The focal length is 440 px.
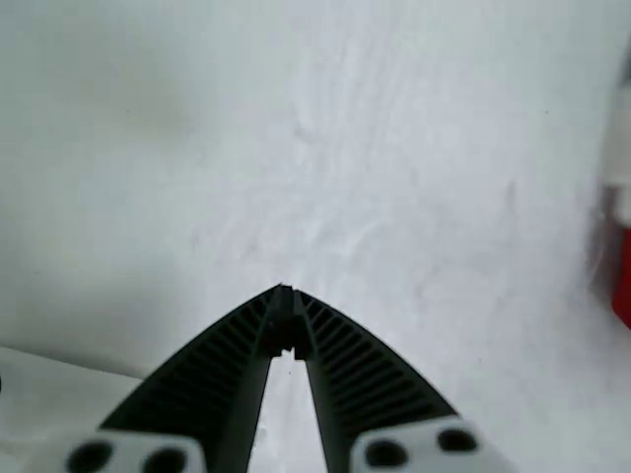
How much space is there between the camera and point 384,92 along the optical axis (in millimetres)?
167

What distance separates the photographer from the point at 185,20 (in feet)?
0.532

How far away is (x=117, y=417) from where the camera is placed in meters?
0.081

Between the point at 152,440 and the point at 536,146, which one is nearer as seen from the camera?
the point at 152,440

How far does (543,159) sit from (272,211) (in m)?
0.108

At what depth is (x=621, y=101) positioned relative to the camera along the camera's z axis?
166 millimetres

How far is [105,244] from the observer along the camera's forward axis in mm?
189

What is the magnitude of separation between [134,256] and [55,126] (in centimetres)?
5.9

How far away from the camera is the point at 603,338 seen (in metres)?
0.195

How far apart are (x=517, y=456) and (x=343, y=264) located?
0.130m

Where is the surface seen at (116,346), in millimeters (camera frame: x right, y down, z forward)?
(-90, 50, 203)

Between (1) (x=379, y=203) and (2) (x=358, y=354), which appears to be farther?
(1) (x=379, y=203)

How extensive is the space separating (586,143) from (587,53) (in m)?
0.032

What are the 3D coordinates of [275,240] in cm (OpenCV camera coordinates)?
(-1.7, 0.2, 18.6)

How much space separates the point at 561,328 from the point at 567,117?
0.294ft

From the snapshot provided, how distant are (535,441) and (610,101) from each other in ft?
0.511

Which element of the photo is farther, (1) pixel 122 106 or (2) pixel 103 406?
(2) pixel 103 406

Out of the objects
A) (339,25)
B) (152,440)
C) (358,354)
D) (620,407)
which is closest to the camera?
(152,440)

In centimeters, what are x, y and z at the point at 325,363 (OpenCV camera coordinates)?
(0.2, 2.8, 10.0)

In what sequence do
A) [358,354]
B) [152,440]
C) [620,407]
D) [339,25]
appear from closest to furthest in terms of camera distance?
[152,440], [358,354], [339,25], [620,407]

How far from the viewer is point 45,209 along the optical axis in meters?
0.185

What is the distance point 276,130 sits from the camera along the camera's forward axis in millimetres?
173

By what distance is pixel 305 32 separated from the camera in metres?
0.162
